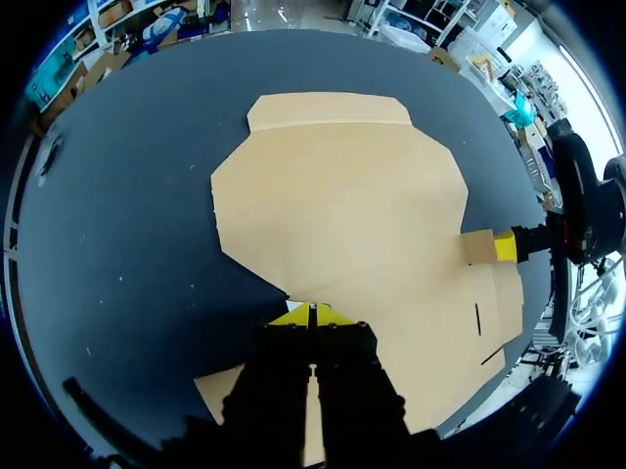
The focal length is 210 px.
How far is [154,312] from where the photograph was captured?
4.39 inches

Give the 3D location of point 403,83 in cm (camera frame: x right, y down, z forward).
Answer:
(13.4, -22.2, 23.3)

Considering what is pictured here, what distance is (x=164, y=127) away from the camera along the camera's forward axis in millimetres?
146

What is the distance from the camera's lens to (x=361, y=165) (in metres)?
0.172

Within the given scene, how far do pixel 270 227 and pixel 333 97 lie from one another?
15.3 cm

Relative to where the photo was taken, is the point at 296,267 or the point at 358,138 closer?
the point at 296,267

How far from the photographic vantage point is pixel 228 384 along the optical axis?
0.356 feet

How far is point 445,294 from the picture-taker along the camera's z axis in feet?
0.530

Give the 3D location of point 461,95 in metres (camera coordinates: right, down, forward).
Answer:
(0.317, -0.292, 0.289)

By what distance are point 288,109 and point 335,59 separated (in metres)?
0.147

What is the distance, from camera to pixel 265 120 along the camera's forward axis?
16.4 cm

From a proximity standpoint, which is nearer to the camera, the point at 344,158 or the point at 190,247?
the point at 190,247

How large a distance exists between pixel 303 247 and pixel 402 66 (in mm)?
358

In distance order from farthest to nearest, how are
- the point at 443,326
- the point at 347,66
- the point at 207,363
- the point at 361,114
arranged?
the point at 347,66 > the point at 361,114 > the point at 443,326 > the point at 207,363

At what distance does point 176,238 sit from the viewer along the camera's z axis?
129 millimetres

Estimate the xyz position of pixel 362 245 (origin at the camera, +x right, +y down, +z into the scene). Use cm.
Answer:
(3.7, 1.2, 15.5)

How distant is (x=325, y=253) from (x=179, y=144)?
0.160m

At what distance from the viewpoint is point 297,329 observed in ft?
0.252

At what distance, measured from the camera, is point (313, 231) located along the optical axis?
150 millimetres

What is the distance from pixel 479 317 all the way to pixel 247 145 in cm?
30.0

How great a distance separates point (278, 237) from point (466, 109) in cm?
42.1

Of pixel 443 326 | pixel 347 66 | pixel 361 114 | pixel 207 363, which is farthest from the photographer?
pixel 347 66

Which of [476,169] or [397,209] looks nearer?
[397,209]
